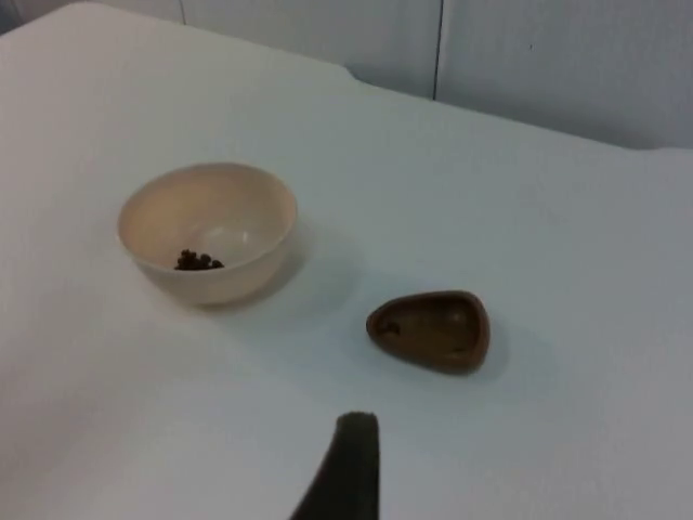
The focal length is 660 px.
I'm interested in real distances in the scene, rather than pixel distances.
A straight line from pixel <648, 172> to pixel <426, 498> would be 44 cm long.
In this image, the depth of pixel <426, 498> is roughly 43 cm.
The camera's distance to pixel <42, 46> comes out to 93 cm.
